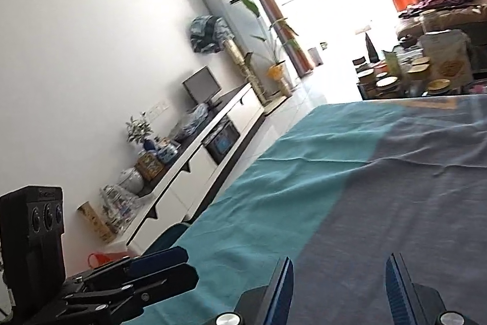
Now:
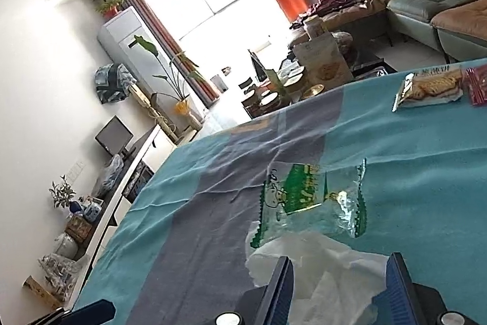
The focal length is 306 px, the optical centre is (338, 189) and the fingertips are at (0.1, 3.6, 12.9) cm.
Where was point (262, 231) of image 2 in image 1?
out of view
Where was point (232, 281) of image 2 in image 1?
[462, 261]
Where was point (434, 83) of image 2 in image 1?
out of view
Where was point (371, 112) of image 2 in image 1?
out of view
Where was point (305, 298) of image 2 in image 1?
out of view
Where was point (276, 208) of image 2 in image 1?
out of view
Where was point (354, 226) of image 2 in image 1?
out of view
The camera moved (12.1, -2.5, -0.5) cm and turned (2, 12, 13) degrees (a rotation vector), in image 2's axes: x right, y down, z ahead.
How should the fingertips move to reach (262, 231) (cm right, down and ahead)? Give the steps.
In image 1: out of view, so can't triangulate
Depth ≈ 16.4 cm
Right of the camera = (x - centre x) · depth / focal length = (262 - 338) · 16.4 / 306 = -4.1 cm
Down from the camera = (y - centre y) · depth / focal length = (231 - 189) · 16.4 / 306 = 2.3 cm
From the fingertips = (right, down, depth) - fingertips = (-4.1, 2.3, 16.4) - (0.1, 3.6, 12.9) = (-4.2, -1.3, 3.5) cm
Between the fingers? no
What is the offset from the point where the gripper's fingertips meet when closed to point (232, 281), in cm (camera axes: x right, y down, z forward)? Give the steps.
In image 1: (462, 261)
Lens distortion: too large to triangulate
Depth ≈ 19.2 cm
Right of the camera ≈ -7.2 cm
Down from the camera ≈ 6.2 cm
From the fingertips = (right, down, depth) - fingertips = (-7.2, 6.2, 19.2) - (0.1, 3.6, 12.9) = (-7.3, 2.6, 6.3) cm
Between the fingers? no
